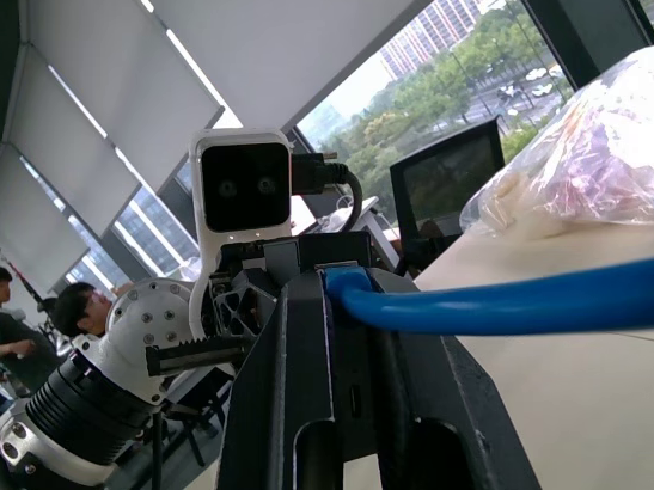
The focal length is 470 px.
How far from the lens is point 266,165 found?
21.1 centimetres

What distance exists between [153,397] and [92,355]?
0.04 meters

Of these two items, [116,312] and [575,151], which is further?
[575,151]

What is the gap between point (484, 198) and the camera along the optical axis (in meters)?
0.62

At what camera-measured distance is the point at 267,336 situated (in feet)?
0.24

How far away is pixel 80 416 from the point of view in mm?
229

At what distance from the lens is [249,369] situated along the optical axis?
68mm

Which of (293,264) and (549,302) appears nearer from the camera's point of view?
(549,302)

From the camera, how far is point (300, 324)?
2.82 inches

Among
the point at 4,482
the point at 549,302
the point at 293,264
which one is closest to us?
the point at 549,302

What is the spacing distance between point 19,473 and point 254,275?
16.4 centimetres

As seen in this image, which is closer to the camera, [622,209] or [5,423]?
[5,423]

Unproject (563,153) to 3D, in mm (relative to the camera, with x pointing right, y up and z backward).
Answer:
(242, 94, -494)

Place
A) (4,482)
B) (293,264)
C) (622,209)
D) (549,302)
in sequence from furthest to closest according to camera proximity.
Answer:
(622,209)
(4,482)
(293,264)
(549,302)

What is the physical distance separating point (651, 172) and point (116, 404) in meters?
0.44

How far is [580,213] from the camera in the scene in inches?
18.23

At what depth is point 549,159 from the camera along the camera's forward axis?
20.41 inches

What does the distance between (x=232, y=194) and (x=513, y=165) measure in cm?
48.9

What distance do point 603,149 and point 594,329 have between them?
1.569 feet

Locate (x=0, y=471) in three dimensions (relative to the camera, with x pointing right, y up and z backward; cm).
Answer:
(-15.8, -11.0, -21.6)

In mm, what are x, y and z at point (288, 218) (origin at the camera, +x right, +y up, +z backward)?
(-18, 13, -224)

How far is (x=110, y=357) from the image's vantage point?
0.769ft

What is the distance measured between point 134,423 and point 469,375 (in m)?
0.23
